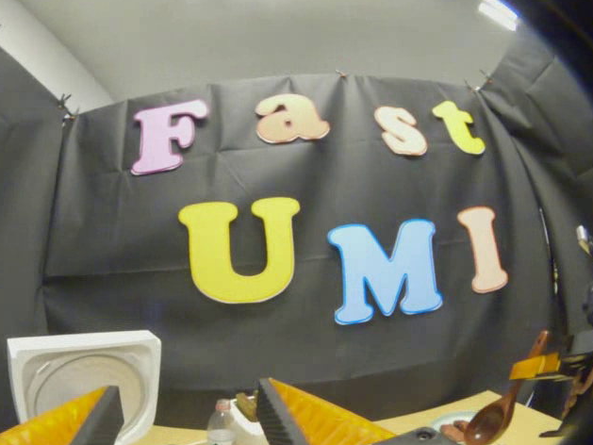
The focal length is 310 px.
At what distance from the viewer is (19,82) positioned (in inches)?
27.32

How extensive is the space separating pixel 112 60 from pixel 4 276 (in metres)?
2.598

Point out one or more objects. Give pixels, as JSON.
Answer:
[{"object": "small water bottle", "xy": [222, 444]}, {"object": "wooden spoon", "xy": [491, 420]}]

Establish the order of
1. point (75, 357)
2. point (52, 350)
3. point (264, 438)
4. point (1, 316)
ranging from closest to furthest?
point (52, 350)
point (75, 357)
point (264, 438)
point (1, 316)

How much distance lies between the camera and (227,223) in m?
0.890

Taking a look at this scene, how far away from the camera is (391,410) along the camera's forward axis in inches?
29.82

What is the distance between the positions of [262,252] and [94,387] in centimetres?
61.8

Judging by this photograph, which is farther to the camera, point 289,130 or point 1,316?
point 289,130

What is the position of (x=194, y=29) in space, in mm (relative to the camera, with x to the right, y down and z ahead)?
(-626, -1862, 1948)

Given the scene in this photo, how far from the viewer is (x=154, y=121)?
3.507 ft

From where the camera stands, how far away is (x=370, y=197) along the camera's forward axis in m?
0.947

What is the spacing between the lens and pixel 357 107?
3.526 feet

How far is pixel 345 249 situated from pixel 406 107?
0.723 meters

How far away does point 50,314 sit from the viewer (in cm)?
73.6

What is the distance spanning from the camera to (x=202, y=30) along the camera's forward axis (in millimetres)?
1968

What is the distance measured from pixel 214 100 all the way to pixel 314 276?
2.811 feet

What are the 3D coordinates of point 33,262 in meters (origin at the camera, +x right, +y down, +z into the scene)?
(-0.921, 0.147, 0.759)

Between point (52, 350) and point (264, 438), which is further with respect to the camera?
point (264, 438)
